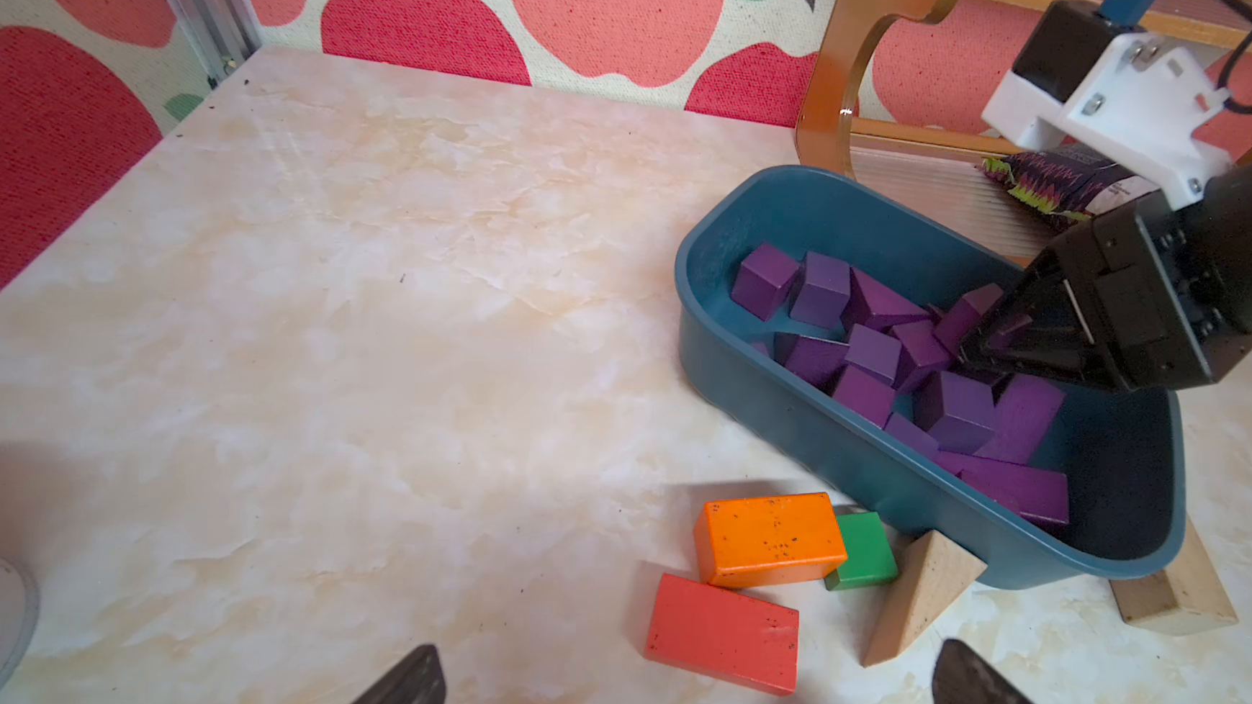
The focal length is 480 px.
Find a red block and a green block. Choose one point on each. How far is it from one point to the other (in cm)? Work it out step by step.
Red block: at (722, 635), depth ≈ 19.3 cm
Green block: at (871, 569), depth ≈ 21.7 cm
Gap across the image ≈ 7.1 cm
Depth gap = 21.7 - 19.3 = 2.4 cm
Straight-line distance = √(gap across the image² + depth gap²) = √(7.1² + 2.4²) = 7.5 cm
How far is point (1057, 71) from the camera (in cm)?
18.4
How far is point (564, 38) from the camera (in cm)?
44.3
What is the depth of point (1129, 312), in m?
0.166
